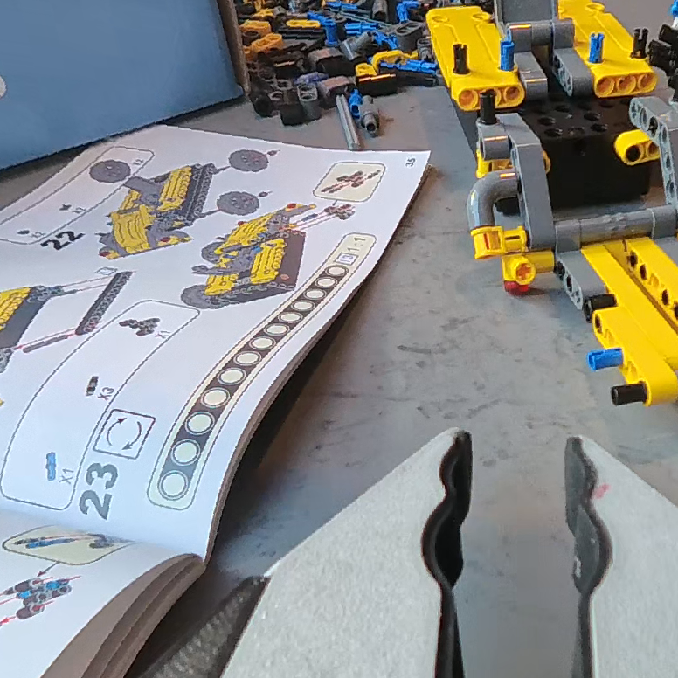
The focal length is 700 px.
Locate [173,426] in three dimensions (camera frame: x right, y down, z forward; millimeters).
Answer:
(-37, 23, 180)

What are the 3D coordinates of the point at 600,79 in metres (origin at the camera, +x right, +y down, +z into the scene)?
(0.093, -0.088, 0.258)

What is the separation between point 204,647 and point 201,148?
25.2 cm

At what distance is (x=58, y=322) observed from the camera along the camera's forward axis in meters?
0.22

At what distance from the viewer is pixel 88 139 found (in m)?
0.32

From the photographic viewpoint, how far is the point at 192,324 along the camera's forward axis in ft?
0.70

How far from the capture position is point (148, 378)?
19.3 centimetres

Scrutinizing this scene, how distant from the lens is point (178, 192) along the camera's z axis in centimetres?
29.0

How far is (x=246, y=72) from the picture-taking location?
33.8 cm

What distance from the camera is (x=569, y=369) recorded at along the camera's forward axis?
0.20 m

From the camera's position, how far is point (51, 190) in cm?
29.7

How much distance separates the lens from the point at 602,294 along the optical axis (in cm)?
19.7

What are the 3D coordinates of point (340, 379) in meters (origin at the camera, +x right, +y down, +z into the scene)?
(0.002, 0.013, 0.208)
